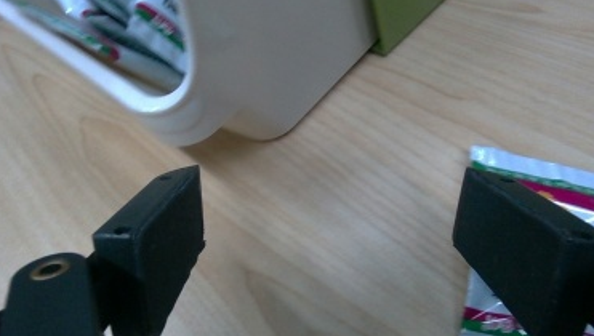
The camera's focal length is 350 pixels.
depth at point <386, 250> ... 129 millimetres
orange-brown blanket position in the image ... no orange-brown blanket visible
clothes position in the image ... no clothes in this image
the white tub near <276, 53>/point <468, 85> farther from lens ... point <468, 85>
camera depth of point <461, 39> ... 198 millimetres
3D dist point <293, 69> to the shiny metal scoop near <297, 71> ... can't see any shiny metal scoop
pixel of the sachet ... <546, 176>
